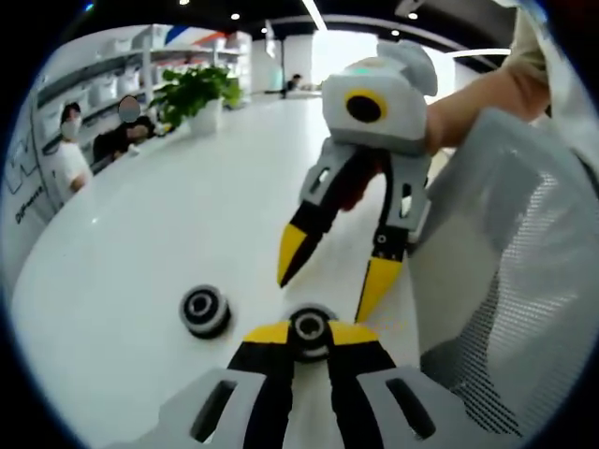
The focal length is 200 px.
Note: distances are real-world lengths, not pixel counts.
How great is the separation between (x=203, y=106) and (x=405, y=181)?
2.343ft

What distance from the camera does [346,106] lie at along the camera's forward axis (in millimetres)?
108

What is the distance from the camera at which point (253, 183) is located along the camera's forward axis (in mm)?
304

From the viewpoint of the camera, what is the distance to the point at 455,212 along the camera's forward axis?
0.175m

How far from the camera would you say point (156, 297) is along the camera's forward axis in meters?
0.148

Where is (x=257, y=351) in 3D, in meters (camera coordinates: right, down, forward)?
(-0.023, 0.058, 0.080)

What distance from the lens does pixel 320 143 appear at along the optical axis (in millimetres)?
457

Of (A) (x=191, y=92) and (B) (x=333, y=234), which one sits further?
(A) (x=191, y=92)

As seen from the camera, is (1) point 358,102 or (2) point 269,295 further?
(2) point 269,295

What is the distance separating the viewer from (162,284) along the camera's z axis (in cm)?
16.0

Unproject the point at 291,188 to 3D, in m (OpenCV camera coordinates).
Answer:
(-0.021, -0.061, 0.290)

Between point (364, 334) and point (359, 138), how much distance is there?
0.408 ft

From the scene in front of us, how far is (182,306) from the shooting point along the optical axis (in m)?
0.127

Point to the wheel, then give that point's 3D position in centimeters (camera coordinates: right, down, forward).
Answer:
(310,330), at (0.3, 6.8, 12.2)

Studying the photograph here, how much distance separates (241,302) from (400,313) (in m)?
0.135

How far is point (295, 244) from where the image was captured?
15.0 centimetres

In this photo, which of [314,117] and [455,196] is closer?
[455,196]

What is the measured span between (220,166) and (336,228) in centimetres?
28.4
